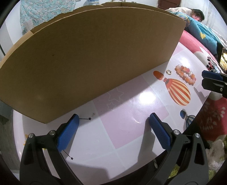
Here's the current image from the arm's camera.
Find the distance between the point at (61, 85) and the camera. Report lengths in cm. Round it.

7

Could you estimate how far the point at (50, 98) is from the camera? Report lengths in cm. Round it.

7

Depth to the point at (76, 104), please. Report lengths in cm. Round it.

11

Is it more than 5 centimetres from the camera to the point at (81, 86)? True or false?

true

